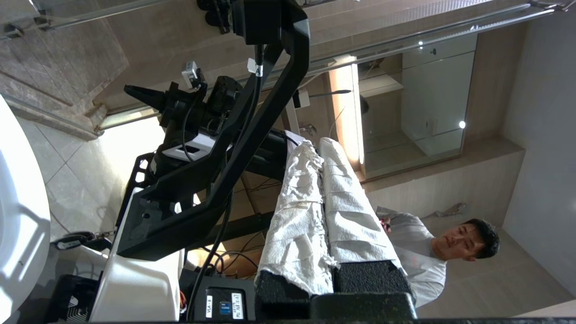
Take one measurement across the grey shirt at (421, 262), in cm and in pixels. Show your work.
Real span: about 41.5 cm
Edge pixels: (400, 213), (436, 297)
Apparent span = sqrt((436 - 400)^2 + (297 - 213)^2) = 91 px
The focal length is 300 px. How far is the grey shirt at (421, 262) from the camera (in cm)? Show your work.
Distance from the camera = focal length * real span / apparent span = 300 * 41.5 / 91 = 136.8 cm
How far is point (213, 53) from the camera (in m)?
1.610
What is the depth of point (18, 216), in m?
0.347
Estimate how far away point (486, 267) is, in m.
2.085
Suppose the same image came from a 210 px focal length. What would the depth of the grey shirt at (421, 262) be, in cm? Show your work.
Distance from the camera = focal length * real span / apparent span = 210 * 41.5 / 91 = 95.8 cm
